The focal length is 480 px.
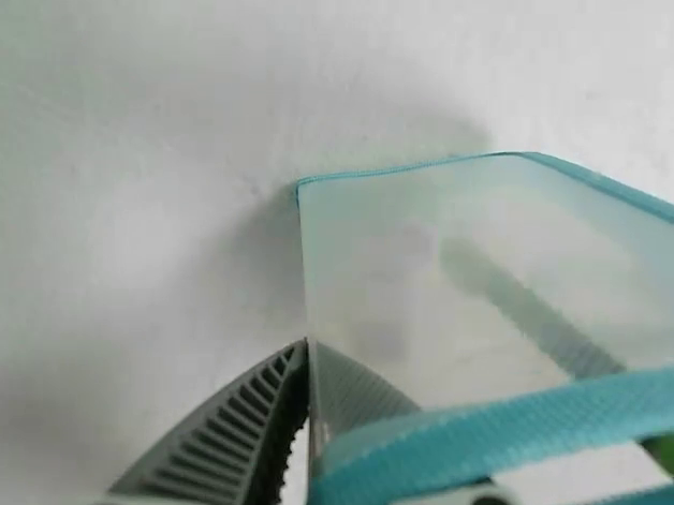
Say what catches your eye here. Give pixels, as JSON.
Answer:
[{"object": "pouch", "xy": [474, 276]}]

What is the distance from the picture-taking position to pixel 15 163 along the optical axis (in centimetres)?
27.0

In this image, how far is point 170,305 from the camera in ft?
0.892

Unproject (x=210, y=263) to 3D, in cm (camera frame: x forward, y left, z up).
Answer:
(27.3, 7.1, -0.6)

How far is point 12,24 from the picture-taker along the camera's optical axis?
0.890 feet

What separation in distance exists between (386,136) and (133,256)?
159mm

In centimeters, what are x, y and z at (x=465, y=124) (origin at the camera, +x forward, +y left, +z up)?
(28.2, -7.4, 7.4)

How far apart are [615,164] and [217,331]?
25.0 centimetres

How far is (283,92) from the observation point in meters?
0.278

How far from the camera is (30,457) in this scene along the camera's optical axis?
267 mm

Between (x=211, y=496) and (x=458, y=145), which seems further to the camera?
(x=458, y=145)

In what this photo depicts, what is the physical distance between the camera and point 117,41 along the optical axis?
0.274 m

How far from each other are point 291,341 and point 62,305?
5.04 inches

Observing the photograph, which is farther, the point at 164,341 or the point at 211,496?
the point at 164,341

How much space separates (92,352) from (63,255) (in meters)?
0.056

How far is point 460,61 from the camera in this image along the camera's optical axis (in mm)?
283

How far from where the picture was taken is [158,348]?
27.1 centimetres
